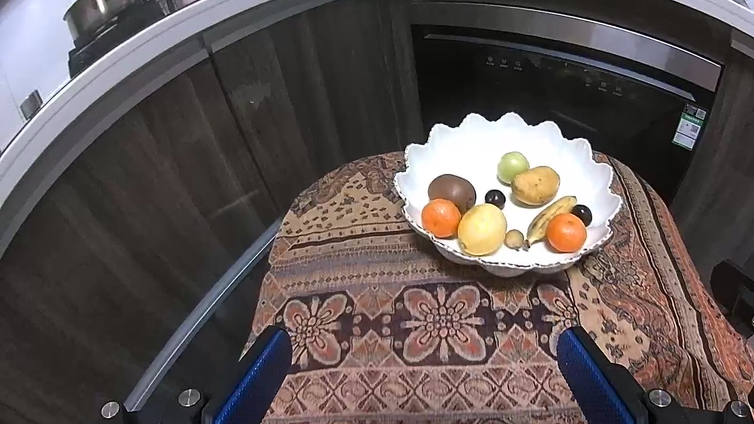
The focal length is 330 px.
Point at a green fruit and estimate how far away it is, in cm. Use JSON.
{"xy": [512, 166], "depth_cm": 43.8}
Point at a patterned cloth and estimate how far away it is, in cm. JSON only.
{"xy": [439, 386], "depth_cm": 29.9}
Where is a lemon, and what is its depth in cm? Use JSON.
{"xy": [481, 228], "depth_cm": 35.8}
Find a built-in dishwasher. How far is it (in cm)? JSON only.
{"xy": [561, 86], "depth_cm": 52.0}
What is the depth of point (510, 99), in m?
0.60
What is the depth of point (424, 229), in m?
0.39
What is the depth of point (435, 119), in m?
0.73
